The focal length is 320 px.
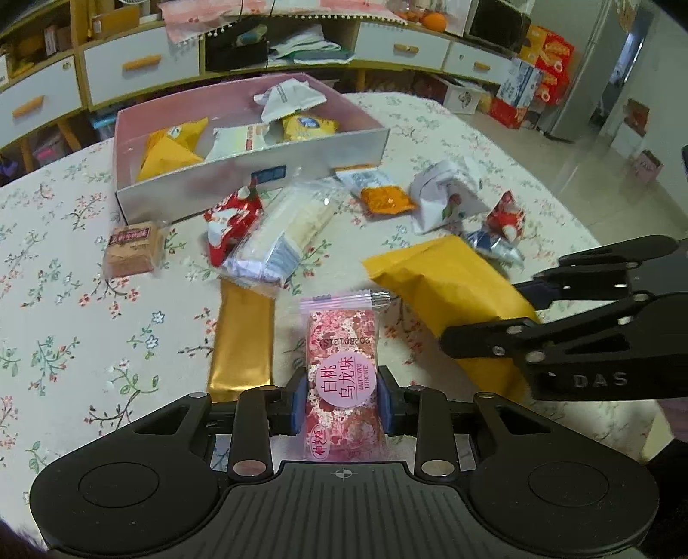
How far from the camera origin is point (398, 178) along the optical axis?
0.31 metres

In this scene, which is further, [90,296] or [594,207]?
[594,207]

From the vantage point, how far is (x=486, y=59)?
1.14 m

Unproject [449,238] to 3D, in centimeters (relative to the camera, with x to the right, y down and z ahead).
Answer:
(6.3, -3.5, 18.5)

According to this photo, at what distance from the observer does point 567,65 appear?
1051 mm

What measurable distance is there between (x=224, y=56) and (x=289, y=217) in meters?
0.93

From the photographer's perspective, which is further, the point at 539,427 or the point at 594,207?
the point at 594,207

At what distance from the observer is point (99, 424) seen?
13.9cm

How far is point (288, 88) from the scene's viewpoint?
1.011 ft

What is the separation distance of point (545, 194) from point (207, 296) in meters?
0.43

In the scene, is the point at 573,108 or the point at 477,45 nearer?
the point at 477,45

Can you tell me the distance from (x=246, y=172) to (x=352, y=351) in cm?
17.7

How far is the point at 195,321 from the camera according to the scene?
0.19m

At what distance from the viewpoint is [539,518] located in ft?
0.13

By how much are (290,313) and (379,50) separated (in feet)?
4.03

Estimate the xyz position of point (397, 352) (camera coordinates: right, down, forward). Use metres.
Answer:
(0.032, 0.035, 0.196)

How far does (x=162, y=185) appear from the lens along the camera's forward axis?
0.20 meters

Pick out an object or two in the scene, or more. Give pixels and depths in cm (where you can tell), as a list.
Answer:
- long clear packet (287, 234)
- red wrapper (230, 223): 20.3 cm
- gold bar (243, 343): 17.3 cm
- pink packet (341, 374): 13.6 cm
- small brown square packet (132, 251): 18.8 cm
